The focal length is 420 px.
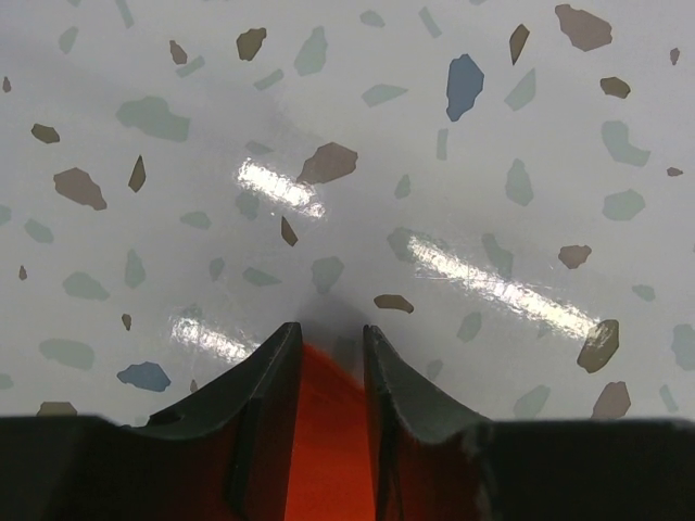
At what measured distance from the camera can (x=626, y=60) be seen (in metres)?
0.140

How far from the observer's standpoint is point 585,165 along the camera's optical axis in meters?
0.144

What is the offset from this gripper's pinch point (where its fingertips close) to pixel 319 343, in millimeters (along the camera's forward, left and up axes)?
(5, 4, -4)

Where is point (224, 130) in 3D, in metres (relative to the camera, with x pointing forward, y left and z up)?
(0.148, 0.046, 0.047)

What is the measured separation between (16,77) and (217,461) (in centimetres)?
16.6

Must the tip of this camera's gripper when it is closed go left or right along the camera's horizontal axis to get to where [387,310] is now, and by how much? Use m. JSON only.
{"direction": "right", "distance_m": 0.020}

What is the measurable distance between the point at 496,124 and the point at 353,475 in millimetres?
139

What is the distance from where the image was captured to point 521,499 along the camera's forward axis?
0.030 metres

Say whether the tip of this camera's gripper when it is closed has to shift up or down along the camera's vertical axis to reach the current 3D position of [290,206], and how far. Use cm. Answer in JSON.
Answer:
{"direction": "up", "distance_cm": 4.5}

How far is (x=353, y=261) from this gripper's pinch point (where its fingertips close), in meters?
0.027

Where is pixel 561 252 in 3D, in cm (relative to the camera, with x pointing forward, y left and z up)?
(14.7, -7.3, 0.4)

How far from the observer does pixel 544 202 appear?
14.6cm

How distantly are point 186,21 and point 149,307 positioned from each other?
0.102 m

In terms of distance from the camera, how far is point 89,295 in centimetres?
15.5

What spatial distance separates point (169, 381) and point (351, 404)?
68 mm

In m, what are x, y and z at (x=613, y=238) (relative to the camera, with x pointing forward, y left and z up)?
(0.146, -0.090, 0.009)

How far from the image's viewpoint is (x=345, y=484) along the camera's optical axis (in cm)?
16.2

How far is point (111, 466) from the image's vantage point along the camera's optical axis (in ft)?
0.118

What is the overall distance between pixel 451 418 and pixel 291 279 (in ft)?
0.301

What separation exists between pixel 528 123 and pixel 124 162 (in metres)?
0.142

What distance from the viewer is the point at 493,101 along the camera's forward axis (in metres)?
0.143

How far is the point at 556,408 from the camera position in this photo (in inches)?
6.01
